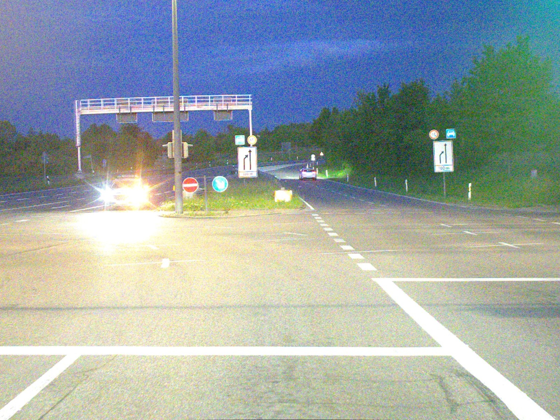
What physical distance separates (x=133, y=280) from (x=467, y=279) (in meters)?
5.09

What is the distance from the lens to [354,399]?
27.7 ft

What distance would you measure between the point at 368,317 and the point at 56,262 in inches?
406

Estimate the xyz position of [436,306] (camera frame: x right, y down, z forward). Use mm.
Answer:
(1909, 1165, 14583)

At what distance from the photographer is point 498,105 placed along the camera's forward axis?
75.0 meters

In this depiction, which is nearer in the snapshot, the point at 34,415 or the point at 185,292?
the point at 34,415

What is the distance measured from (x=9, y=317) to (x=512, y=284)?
766 centimetres

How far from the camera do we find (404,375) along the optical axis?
945cm

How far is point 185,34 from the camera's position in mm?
48084

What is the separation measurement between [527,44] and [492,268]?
56301 mm

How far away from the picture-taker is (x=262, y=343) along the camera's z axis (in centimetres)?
1125

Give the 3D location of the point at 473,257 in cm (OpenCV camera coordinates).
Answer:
(377, 92, 2343)

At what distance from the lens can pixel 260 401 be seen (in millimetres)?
8315

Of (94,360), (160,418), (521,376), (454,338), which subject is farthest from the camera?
(454,338)

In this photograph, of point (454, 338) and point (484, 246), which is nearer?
point (454, 338)

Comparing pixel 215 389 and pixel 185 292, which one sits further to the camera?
pixel 185 292

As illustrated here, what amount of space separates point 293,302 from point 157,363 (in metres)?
5.05

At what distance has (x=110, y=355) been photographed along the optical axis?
34.5 ft

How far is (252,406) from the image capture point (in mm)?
8265

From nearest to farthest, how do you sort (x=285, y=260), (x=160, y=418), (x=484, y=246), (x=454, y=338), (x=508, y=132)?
(x=160, y=418) < (x=454, y=338) < (x=285, y=260) < (x=484, y=246) < (x=508, y=132)

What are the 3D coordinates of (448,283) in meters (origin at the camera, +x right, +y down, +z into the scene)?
(2.49, 1.08, 17.71)

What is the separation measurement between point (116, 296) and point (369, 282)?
411cm

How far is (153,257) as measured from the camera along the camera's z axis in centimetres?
2343
